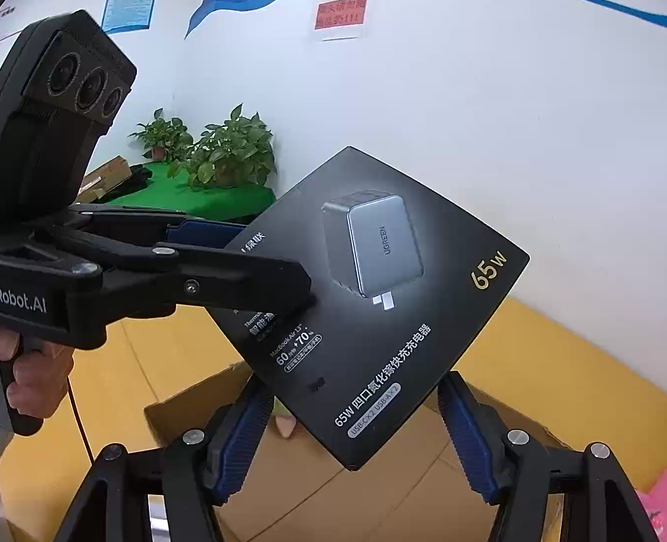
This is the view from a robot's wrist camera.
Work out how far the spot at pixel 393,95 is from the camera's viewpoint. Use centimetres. 78.0 centimetres
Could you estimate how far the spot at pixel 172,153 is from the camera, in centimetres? 176.6 centimetres
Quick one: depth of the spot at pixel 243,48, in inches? 45.2 inches
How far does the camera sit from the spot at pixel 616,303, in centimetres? 51.1 centimetres
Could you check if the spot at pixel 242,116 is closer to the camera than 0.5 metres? no
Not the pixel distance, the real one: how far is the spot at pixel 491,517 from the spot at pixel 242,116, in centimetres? 162.0 centimetres
